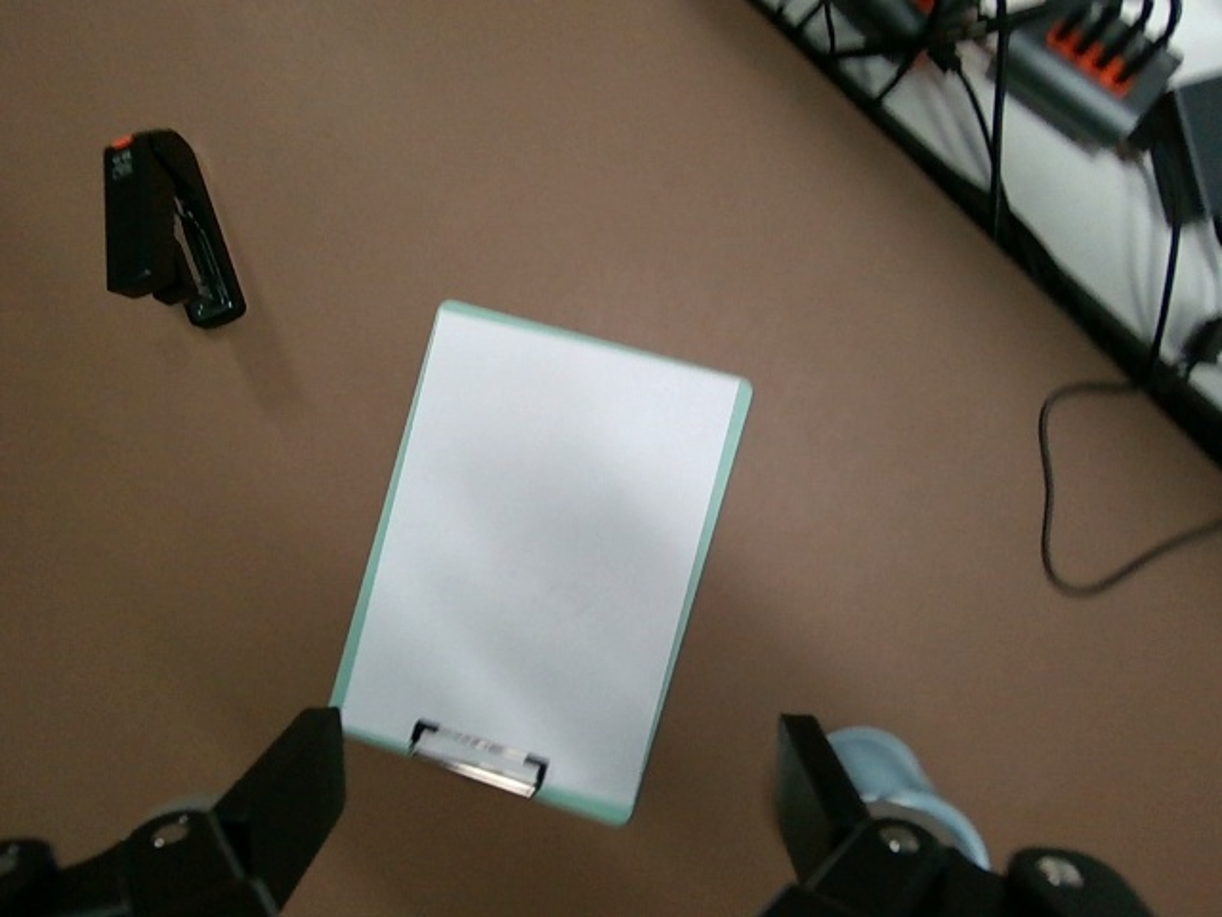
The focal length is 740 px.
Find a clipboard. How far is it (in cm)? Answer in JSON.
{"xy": [543, 566], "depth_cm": 50.1}
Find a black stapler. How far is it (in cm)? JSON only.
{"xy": [168, 226], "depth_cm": 47.2}
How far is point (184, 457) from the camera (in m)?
0.529
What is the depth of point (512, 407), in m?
0.505
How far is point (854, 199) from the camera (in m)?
0.486
